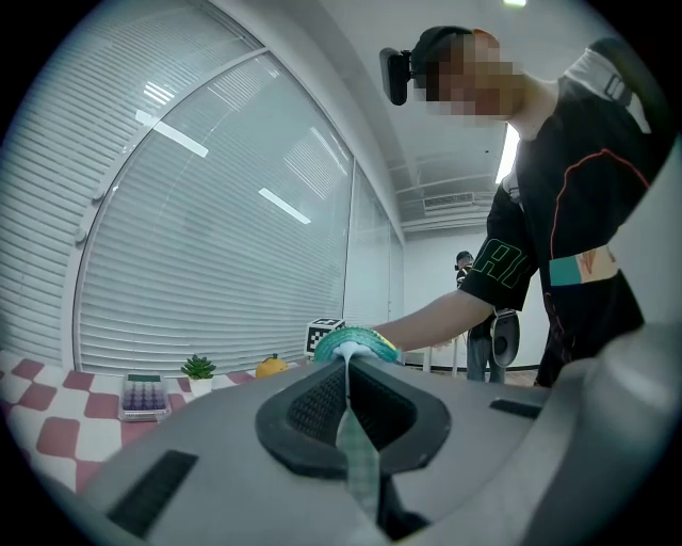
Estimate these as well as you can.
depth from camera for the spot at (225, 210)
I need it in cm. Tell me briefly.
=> 41.7 cm, roughly.
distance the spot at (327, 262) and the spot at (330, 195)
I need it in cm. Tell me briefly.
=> roughly 42.6 cm
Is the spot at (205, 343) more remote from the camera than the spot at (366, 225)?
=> nope
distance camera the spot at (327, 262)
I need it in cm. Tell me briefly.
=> The camera is 87.0 cm from the spot at (327, 262).
